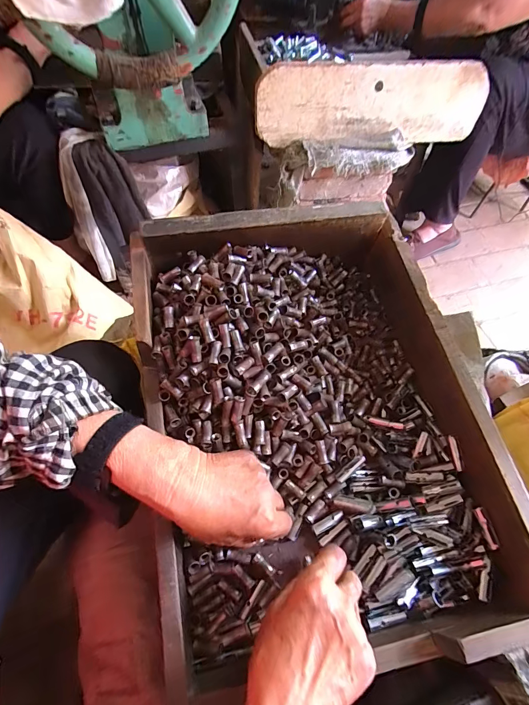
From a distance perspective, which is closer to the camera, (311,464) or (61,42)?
(311,464)

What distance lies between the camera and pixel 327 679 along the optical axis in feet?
0.787

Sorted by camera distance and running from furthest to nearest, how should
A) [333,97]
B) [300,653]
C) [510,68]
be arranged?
1. [510,68]
2. [333,97]
3. [300,653]

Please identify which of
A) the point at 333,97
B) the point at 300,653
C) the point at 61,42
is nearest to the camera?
the point at 300,653

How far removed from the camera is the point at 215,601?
1.107 ft

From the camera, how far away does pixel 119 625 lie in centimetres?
33.1

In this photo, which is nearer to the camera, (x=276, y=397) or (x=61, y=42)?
(x=276, y=397)

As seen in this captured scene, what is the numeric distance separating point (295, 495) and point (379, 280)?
30.8cm

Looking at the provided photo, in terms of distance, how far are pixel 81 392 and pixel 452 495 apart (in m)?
0.369

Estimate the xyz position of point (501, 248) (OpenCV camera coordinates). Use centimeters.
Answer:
(79.6, -35.1, 118.5)

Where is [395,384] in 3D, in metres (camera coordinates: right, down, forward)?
(0.160, 0.040, 0.433)

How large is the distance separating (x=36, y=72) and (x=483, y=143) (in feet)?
3.514

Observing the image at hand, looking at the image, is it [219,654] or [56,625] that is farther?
[56,625]

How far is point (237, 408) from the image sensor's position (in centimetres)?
35.3

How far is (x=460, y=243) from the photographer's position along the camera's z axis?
1161 millimetres

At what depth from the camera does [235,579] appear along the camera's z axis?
345 mm

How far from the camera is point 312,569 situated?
0.278 meters

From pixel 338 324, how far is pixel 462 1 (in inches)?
38.11

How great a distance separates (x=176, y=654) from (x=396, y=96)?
3.161 feet

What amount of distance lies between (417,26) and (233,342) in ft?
3.539

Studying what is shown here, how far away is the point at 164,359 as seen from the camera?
1.211ft

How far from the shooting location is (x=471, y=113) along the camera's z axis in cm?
78.1

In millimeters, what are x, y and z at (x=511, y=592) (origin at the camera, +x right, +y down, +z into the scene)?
(224, 218, 320)
